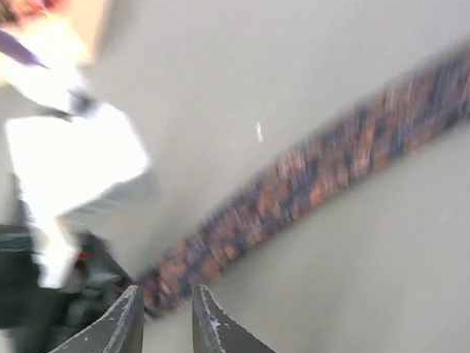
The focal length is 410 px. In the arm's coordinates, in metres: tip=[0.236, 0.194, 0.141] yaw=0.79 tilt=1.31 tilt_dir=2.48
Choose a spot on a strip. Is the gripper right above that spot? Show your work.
Strip: pixel (428, 103)
Where the gripper would land: (253, 343)
Error right in the image ≈ 0.129 m
Error up in the image ≈ 0.142 m
Image right, in the arm's axes = (cos(yaw), sin(yaw)) = (cos(0.79), sin(0.79)) = (0.704, 0.710)
Image up, in the arm's axes = (-sin(yaw), cos(yaw)) = (-0.710, 0.704)
Move = error right × image right + error up × image up = 0.129 × (0.704, 0.710) + 0.142 × (-0.710, 0.704) = (-0.010, 0.192) m
New position = tip + move = (0.236, 0.194) + (-0.010, 0.192) = (0.226, 0.386) m
Distance to move = √((-0.010)² + 0.192²) = 0.192 m
Lined up (within 0.02 m)? 0.192 ≥ 0.02, so no
